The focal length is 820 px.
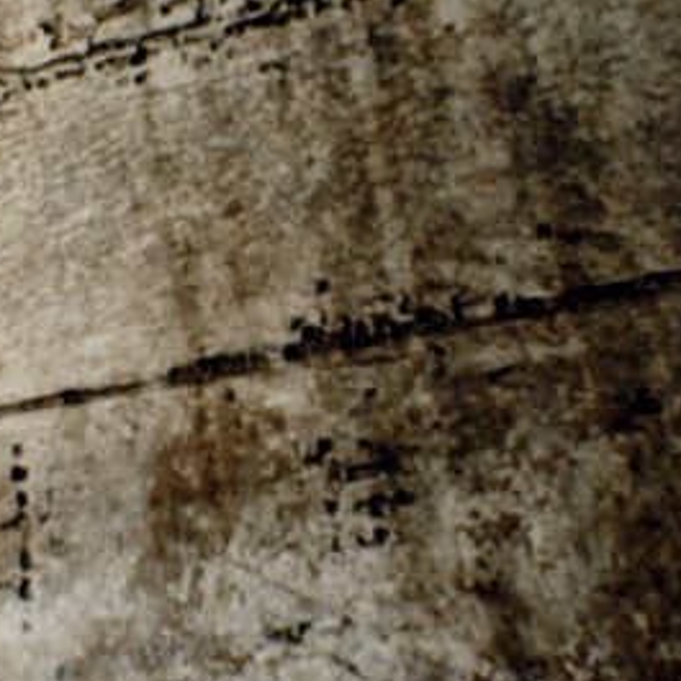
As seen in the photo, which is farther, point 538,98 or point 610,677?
point 538,98

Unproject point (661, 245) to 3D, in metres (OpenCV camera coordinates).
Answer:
(0.25, -0.08, 0.69)

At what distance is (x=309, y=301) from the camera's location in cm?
73

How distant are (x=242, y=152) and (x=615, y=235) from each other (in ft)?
1.06

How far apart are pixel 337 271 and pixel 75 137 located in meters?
0.29

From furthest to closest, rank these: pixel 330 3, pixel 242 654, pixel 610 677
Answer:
pixel 330 3 → pixel 242 654 → pixel 610 677

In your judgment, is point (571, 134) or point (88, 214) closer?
point (571, 134)

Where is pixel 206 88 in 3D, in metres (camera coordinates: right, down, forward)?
(-0.13, -0.24, 0.75)

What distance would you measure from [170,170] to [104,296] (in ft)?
0.45

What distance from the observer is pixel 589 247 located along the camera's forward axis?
70 cm

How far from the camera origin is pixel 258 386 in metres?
0.73

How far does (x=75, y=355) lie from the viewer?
756 millimetres

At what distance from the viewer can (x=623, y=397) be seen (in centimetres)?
68

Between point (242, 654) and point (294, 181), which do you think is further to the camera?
point (294, 181)

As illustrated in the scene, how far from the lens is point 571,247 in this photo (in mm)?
703

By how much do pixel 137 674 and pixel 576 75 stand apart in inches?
24.4

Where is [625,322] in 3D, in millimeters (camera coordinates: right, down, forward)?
(217, -17, 691)

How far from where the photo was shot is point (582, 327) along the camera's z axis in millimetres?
696

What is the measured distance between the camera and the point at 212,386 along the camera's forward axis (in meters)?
0.73

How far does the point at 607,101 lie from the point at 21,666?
69cm

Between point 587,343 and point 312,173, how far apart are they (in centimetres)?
27

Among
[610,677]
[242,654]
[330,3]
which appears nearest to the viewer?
[610,677]

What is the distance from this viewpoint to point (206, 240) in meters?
0.75
